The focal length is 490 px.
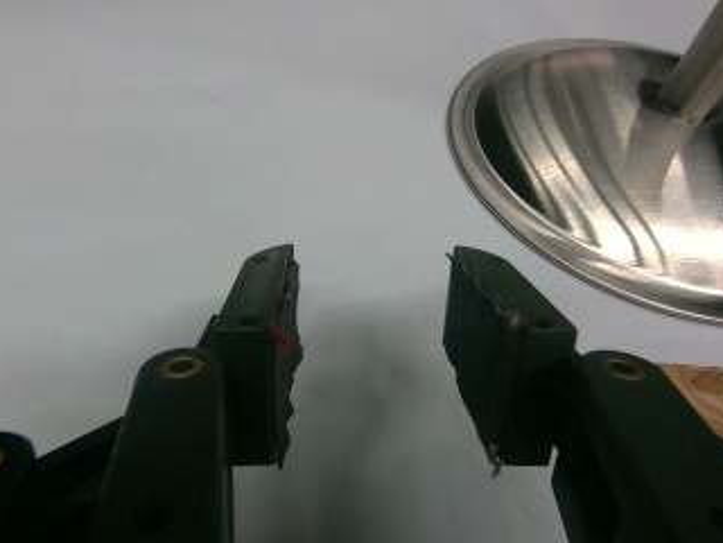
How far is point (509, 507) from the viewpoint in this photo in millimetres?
107

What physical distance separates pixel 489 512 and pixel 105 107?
18.0 cm

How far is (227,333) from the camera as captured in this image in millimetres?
70

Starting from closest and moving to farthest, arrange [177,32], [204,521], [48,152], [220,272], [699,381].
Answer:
[204,521], [699,381], [220,272], [48,152], [177,32]

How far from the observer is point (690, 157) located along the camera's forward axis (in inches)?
6.85

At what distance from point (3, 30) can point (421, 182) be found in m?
0.19

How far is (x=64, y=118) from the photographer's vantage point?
0.17 meters

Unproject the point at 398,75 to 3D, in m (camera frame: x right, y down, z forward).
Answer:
(0.015, -0.081, 0.203)

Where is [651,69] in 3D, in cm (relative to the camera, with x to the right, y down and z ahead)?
(11.7, -8.2, 20.5)

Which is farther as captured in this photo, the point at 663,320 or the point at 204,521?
the point at 663,320

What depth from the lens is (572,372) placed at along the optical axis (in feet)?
0.23

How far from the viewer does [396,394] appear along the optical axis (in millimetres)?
120

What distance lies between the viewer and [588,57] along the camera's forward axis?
0.686 ft

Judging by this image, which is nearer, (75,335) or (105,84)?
(75,335)

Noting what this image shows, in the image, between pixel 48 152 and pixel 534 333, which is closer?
pixel 534 333

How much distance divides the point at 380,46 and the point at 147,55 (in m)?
0.10

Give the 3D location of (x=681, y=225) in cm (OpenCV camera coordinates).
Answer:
(9.8, -1.4, 15.7)

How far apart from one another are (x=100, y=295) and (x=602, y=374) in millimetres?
119

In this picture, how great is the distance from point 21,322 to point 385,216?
0.11 meters

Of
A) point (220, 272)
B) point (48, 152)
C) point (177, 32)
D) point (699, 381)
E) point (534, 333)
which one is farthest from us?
point (177, 32)

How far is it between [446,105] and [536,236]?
7.1 cm

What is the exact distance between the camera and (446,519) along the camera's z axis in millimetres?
104

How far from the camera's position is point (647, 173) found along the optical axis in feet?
0.55
